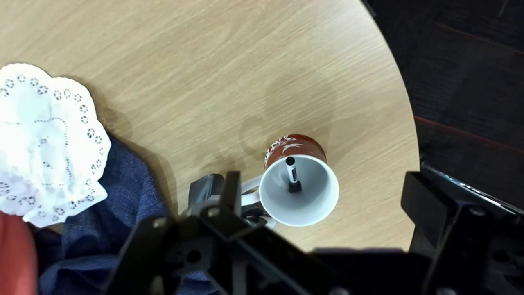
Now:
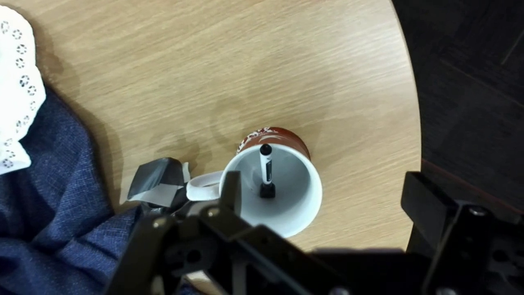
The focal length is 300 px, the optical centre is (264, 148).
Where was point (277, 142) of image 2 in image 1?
[297, 152]
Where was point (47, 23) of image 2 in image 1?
[99, 84]
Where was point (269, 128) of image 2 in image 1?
[288, 136]
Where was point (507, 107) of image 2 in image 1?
[510, 57]
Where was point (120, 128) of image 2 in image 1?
[169, 155]
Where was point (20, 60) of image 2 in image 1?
[84, 117]
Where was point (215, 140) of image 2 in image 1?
[246, 152]
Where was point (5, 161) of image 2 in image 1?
[87, 197]
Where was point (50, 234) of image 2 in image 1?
hidden
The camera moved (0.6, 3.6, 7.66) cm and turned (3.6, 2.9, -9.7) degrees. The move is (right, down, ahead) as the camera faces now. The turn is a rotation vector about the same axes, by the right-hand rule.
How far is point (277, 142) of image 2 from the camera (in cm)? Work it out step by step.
Same point in image 1: (297, 152)
Lens distortion: small
Corrected for the turn = (297, 152) rotated by (-3.6, -2.9, 9.7) degrees = (279, 175)
Shift in y = 175 - 142 = 33 px
Pixels from centre = 175 - 148 = 27 px
Depth = (focal length * move down - pixels from centre * move ahead) / shift = (300 * 3.6 - 27 * 7.66) / 33 = (1080 - 206.82) / 33 = 873.18 / 33 = 26.5 cm
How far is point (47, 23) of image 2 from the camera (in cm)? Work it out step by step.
Same point in image 1: (99, 84)
Lens distortion: small
Corrected for the turn = (99, 84) rotated by (-3.6, -2.9, 9.7) degrees = (93, 73)
Shift in y = 73 - 23 = 50 px
Pixels from centre = 73 - 148 = -75 px
Depth = (focal length * move down - pixels from centre * move ahead) / shift = (300 * 3.6 - (-75) * 7.66) / 50 = (1080 - (-574.5)) / 50 = 1654.5 / 50 = 33.1 cm
